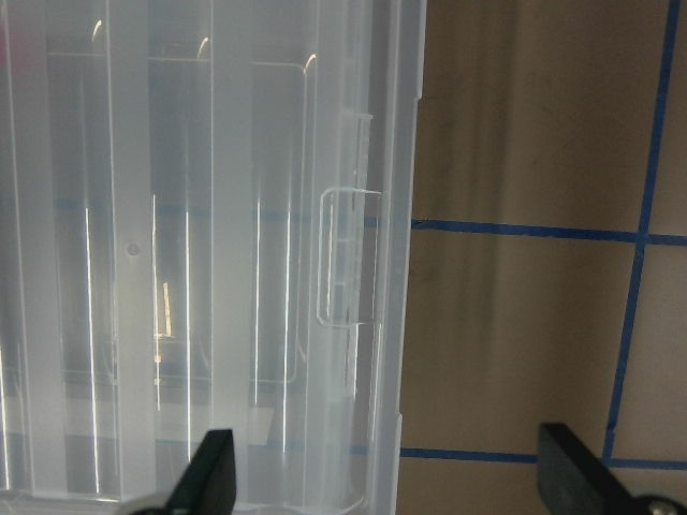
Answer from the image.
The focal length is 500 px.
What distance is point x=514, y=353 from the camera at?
I'd estimate 19.8 in.

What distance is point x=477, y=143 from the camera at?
I'd estimate 18.5 in.

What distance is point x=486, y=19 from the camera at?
I'd estimate 17.8 in.

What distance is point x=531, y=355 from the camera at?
I'd estimate 19.8 in.

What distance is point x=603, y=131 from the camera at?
I'd estimate 18.5 in.

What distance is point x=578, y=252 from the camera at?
I'd estimate 19.2 in.

